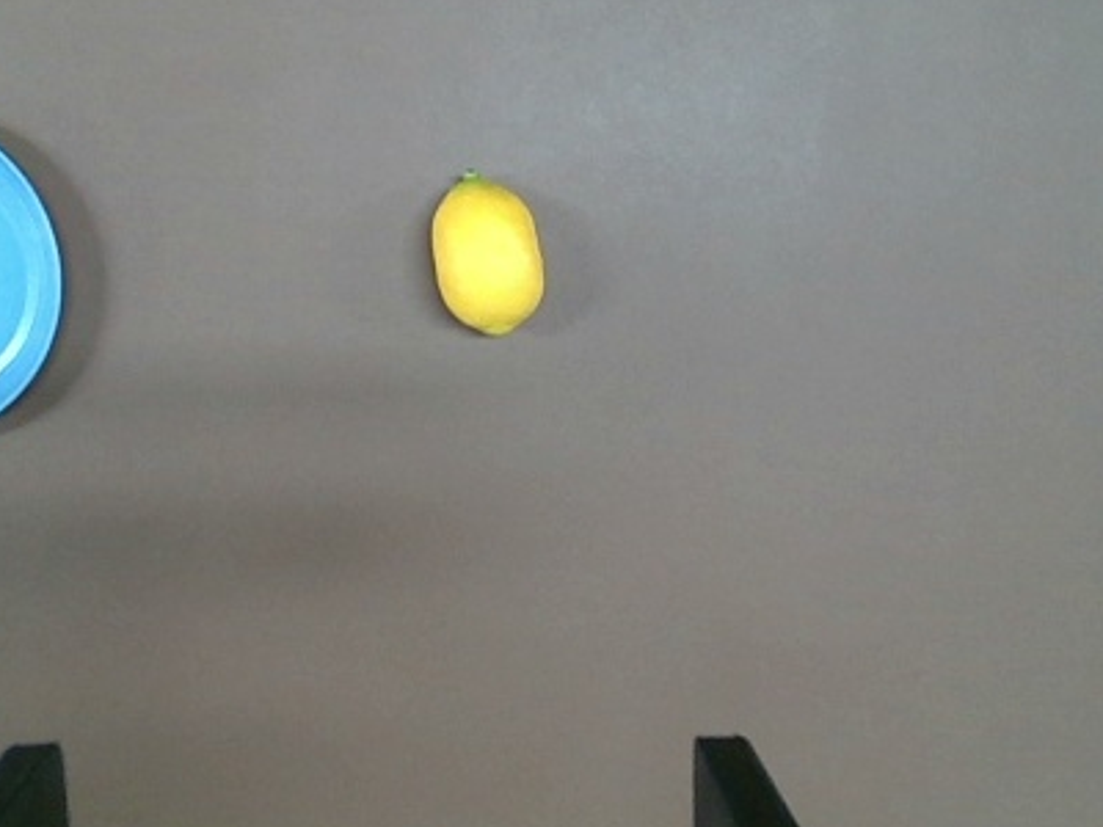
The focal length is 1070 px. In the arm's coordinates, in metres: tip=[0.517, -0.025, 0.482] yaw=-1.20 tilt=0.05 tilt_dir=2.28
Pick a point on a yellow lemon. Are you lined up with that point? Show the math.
Yellow lemon: pixel (486, 238)
Where the gripper would land: (465, 358)
Error right in the image ~ 0.014 m
Error up in the image ~ 0.072 m
Image right, in the arm's axes = (cos(yaw), sin(yaw)) = (cos(-1.20), sin(-1.20)) = (0.362, -0.932)
Image up, in the arm's axes = (-sin(yaw), cos(yaw)) = (0.932, 0.362)
Move = error right * image right + error up * image up = 0.014 * (0.362, -0.932) + 0.072 * (0.932, 0.362) = (0.072, 0.013) m
Target = tip + move = (0.517, -0.025) + (0.072, 0.013) = (0.589, -0.012) m
Distance to move = sqrt(0.072**2 + 0.013**2) = 0.073 m
Lined up (within 0.02 m)? 0.073 >= 0.02, so no
